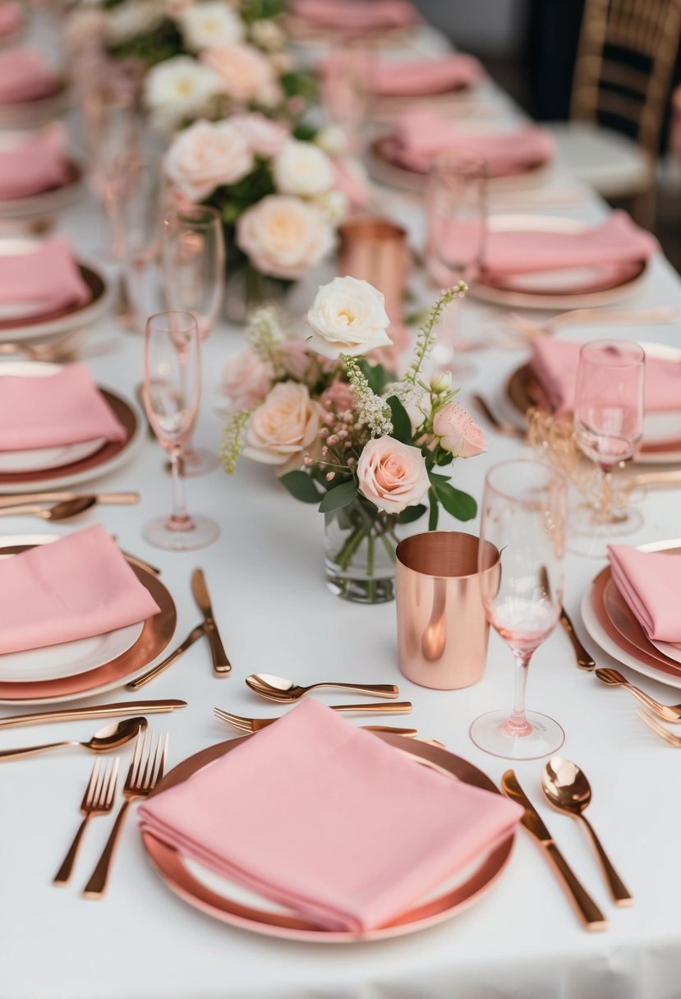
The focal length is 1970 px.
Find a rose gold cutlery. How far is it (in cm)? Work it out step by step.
Pixel: (348, 708)
Edge pixels: (221, 720), (411, 704)
Span in the image = sqrt((411 - 221)^2 + (720 - 704)^2) = 191 px
Real span: about 15.3 cm
Depth = focal length * real span / span in the image = 1970 * 15.3 / 191 = 157.8 cm
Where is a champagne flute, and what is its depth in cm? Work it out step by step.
Pixel: (522, 591)
Edge pixels: (518, 757), (524, 459)
Span in the image = sqrt((524 - 518)^2 + (757 - 459)^2) = 298 px
Real span: about 22.3 cm
Depth = focal length * real span / span in the image = 1970 * 22.3 / 298 = 147.4 cm
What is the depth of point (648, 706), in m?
1.616
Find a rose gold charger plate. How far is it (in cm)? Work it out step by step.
Pixel: (292, 921)
Edge pixels: (157, 870), (510, 852)
Span in the image = sqrt((510 - 157)^2 + (870 - 852)^2) = 353 px
Real span: about 24.9 cm
Depth = focal length * real span / span in the image = 1970 * 24.9 / 353 = 139.0 cm
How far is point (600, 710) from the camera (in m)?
1.623
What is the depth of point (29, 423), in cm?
201.6
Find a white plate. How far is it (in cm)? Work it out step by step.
Pixel: (552, 278)
Edge pixels: (474, 283), (632, 291)
Span in the image = sqrt((632 - 474)^2 + (291 - 283)^2) = 158 px
Real span: about 19.8 cm
Depth = focal length * real span / span in the image = 1970 * 19.8 / 158 = 246.9 cm
